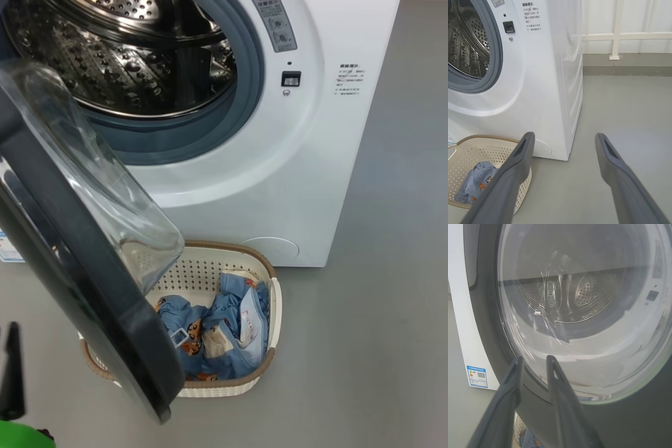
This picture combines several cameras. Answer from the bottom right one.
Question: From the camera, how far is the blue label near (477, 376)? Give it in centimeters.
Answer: roughly 50cm

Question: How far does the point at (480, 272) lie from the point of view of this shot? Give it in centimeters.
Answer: roughly 29cm

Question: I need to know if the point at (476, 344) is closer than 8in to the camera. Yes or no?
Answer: no

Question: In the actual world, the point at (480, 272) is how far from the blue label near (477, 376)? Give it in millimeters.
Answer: roughly 369mm

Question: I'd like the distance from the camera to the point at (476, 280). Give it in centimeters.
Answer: roughly 30cm

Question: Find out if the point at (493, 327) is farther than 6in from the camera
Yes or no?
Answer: yes

